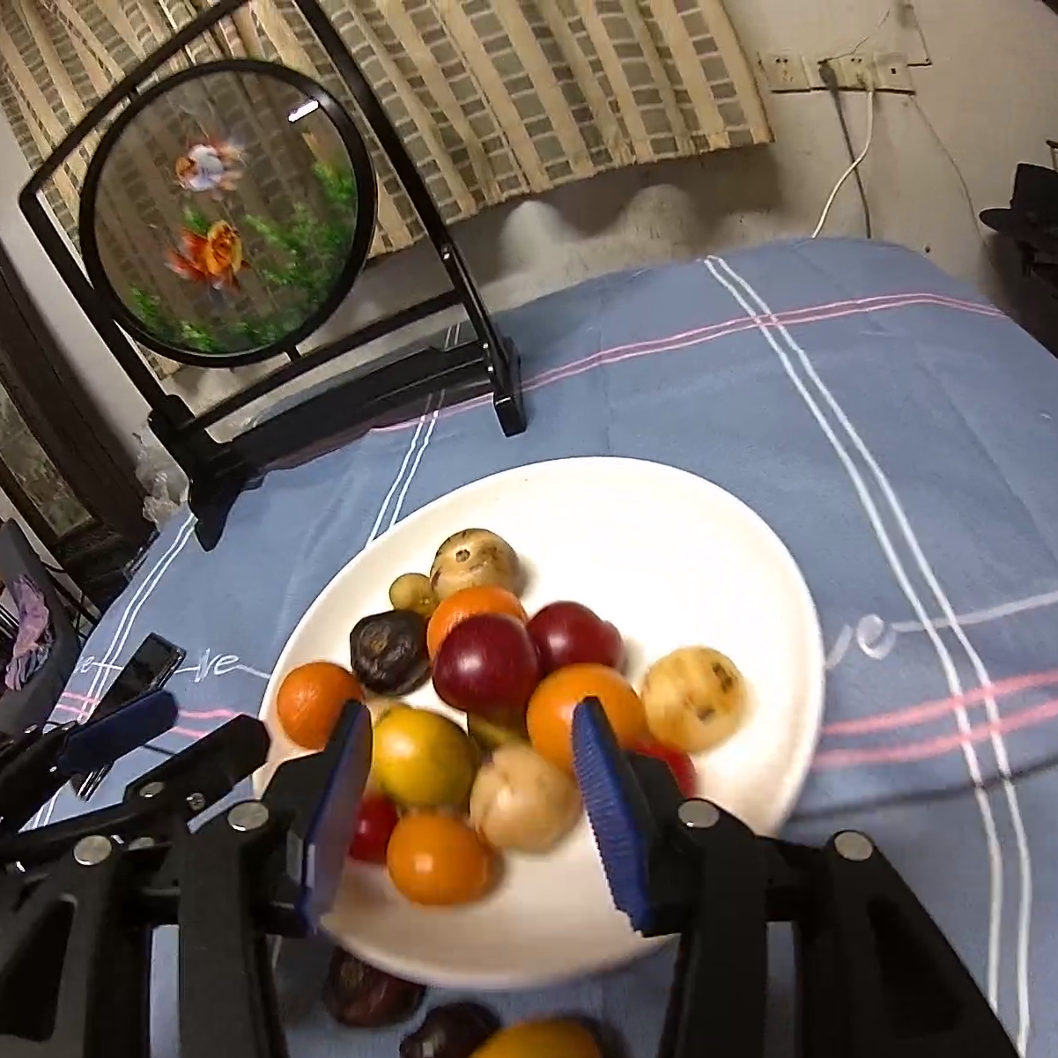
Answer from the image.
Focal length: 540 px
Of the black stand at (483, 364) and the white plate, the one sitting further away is the black stand.
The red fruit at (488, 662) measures 3.8 centimeters across.
